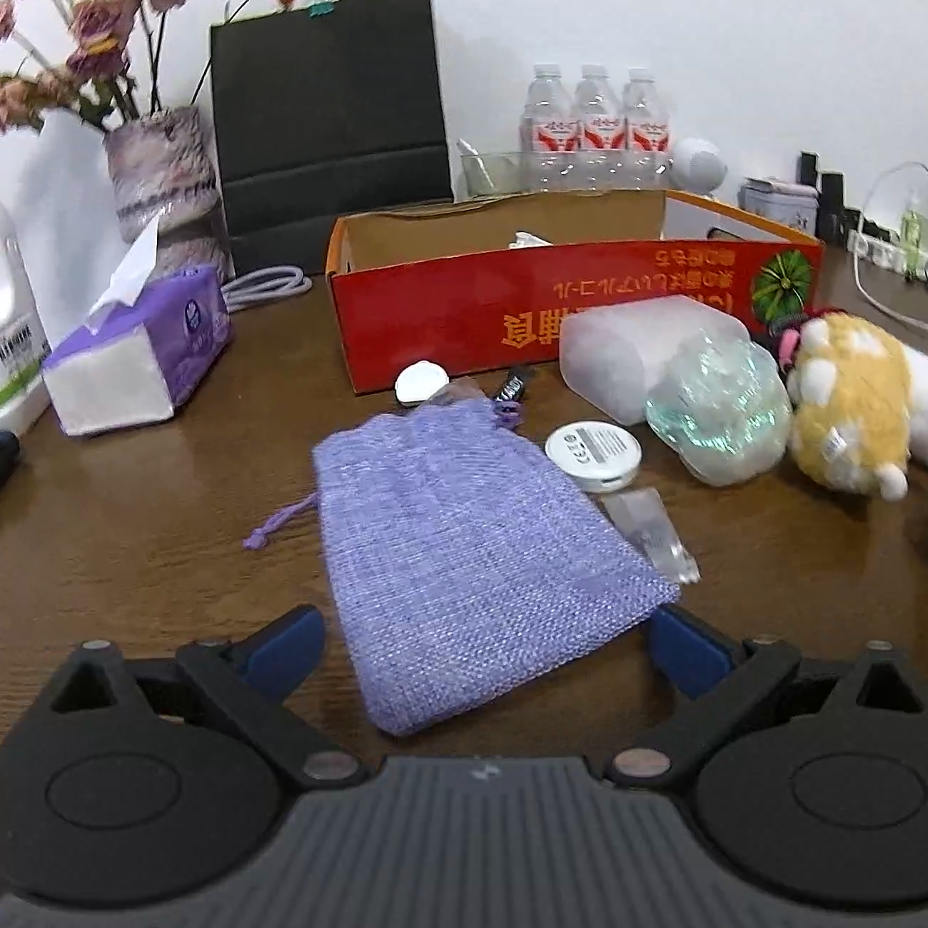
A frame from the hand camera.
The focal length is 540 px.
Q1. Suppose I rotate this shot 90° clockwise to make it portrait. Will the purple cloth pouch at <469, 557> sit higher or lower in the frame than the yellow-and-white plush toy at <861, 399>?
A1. higher

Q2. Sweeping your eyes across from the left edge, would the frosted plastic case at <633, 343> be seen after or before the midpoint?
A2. after

